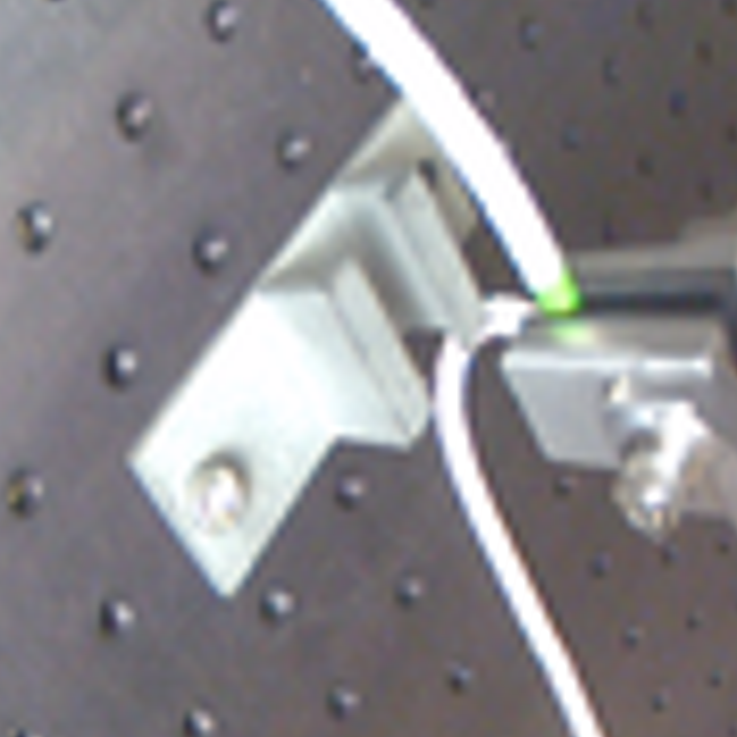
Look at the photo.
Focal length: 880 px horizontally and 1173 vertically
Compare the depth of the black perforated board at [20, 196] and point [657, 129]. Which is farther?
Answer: Point [657, 129]
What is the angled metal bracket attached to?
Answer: It is attached to the dark board dotted with rows of small holes.
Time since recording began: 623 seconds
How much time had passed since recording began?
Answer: 623 seconds had passed since recording began.
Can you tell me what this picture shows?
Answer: It is a blurry close-up of a bent metal bracket on a dark board full of holes, with white cables and another metal piece with a bolt beside it.
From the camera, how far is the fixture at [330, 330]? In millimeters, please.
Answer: 156 mm
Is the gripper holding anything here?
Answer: No gripper can be clearly made out in the photo, so I can't tell whether it is holding anything.
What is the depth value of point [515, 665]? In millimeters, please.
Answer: 217 mm
